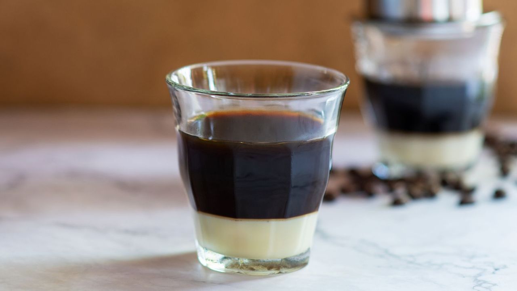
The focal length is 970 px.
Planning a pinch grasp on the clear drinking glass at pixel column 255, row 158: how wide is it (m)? I'd say 0.069 m.
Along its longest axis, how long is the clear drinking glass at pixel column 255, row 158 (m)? It's 0.098 m long.
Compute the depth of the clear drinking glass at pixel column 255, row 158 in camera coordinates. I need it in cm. About 43.7 cm from the camera.
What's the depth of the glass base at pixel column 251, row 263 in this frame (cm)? The depth is 45.4 cm.
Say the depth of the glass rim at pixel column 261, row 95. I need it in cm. About 42.6 cm from the camera.
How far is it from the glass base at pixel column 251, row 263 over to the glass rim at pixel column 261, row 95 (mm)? It comes to 82 mm.
